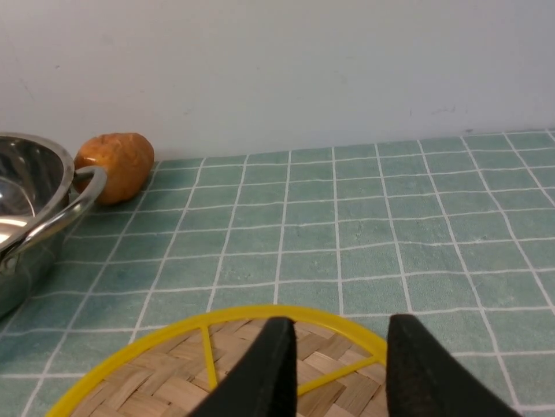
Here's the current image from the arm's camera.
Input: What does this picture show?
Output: It shows a green surface with a white grid pattern, holding a shiny metal container, an orange-brown potato-like object and a round woven item with a yellow rim, with dark gripper fingers in front.
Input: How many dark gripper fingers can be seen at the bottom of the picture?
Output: Two dark gripper fingers can be seen.
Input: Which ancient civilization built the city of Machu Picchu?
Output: The Inca civilization built Machu Picchu.
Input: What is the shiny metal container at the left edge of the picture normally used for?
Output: It is normally used for holding or cooking food.
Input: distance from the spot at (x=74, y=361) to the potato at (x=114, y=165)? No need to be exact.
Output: around 18cm
